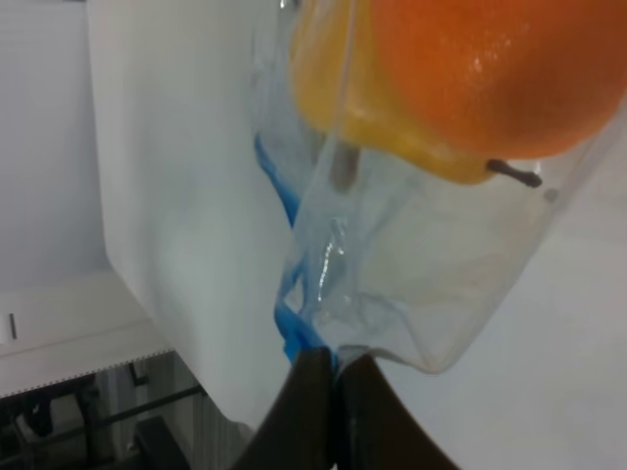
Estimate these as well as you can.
Operator: Tell me the distance between the camera and pixel (243, 420).
(A) 0.50 metres
(B) 0.36 metres
(C) 0.25 metres
Robot: A
Operator: What's the length of the vector from pixel (79, 79) to pixel (239, 226)?
(A) 0.95 metres
(B) 0.40 metres
(C) 1.48 metres
(D) 0.62 metres
Robot: B
Operator: How far does pixel (167, 15) sit from pixel (243, 420)?
(A) 0.34 metres
(B) 0.16 metres
Robot: A
Operator: Okay, pixel (584, 151) versus pixel (266, 258): which one's closer to the camera?
(A) pixel (266, 258)
(B) pixel (584, 151)
Robot: B
Operator: Pixel (167, 15) — depth?
(A) 0.49 metres
(B) 0.33 metres
Robot: A
Operator: Which one is deeper in the image, pixel (79, 79) or pixel (239, 226)?
(A) pixel (239, 226)
(B) pixel (79, 79)
Robot: B
Operator: In this picture, how far from the camera is pixel (561, 325)?
(A) 0.23 metres
(B) 0.49 metres
Robot: A
